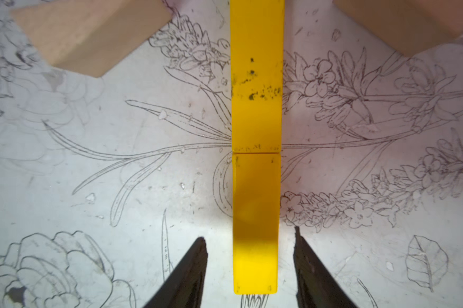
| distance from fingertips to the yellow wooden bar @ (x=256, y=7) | 0.121 m |
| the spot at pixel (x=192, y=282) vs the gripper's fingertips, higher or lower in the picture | lower |
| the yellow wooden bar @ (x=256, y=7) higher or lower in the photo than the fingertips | higher |
